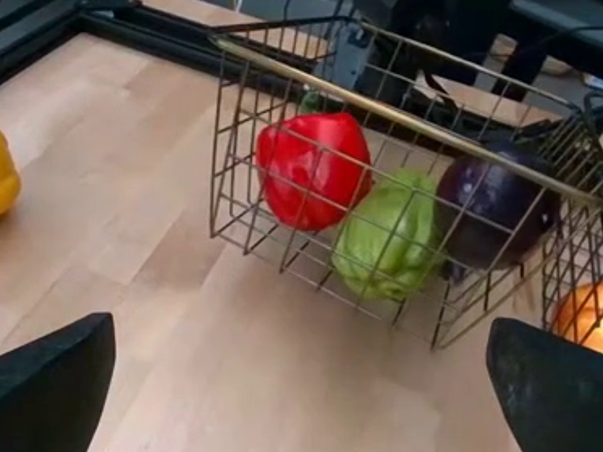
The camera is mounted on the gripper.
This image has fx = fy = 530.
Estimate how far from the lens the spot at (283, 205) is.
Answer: 357 millimetres
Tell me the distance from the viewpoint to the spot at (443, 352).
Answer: 385 millimetres
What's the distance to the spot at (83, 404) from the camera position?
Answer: 92 millimetres
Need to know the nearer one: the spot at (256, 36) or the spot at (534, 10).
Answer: the spot at (256, 36)
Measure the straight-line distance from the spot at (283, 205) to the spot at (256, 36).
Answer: 405 millimetres
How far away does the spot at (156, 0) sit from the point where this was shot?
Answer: 701 millimetres
